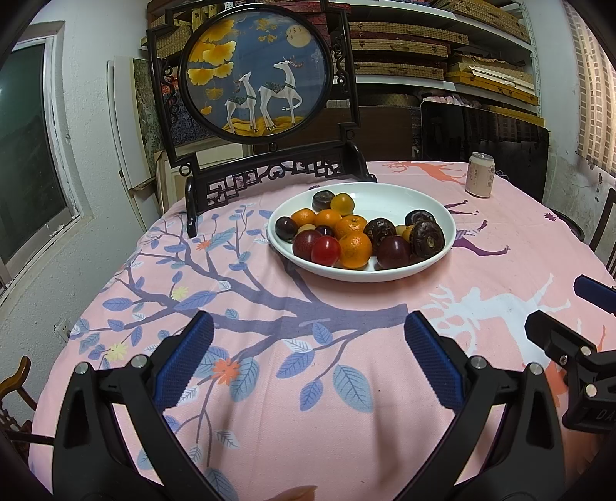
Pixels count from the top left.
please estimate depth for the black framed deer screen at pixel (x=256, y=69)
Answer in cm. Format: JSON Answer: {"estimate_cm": 34.7}
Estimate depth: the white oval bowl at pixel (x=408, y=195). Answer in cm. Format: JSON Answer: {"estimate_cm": 36.7}
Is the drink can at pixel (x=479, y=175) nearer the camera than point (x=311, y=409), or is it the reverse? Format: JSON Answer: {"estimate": "point (x=311, y=409)"}
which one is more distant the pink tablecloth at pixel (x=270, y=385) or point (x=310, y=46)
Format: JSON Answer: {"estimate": "point (x=310, y=46)"}
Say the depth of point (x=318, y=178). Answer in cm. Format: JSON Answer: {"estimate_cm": 52.5}
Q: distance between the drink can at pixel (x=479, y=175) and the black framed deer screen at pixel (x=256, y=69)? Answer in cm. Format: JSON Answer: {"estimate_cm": 49.1}
